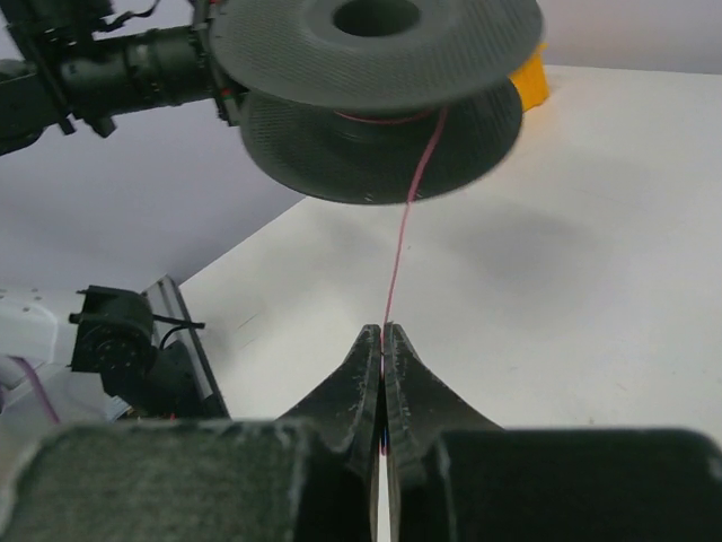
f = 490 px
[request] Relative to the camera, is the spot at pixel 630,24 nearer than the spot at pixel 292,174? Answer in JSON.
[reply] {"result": false}
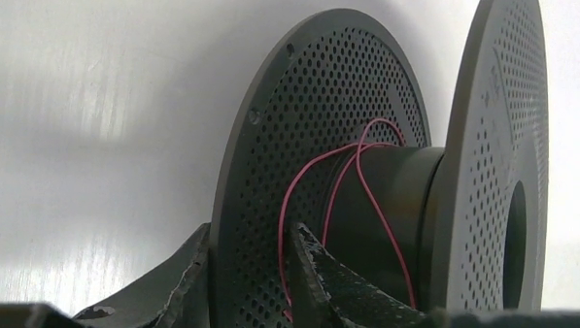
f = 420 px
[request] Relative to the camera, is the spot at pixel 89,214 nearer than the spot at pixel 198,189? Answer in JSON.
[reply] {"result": true}
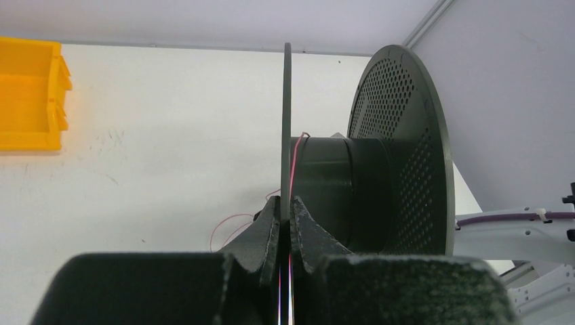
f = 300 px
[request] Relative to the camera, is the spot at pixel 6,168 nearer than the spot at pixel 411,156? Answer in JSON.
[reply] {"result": false}
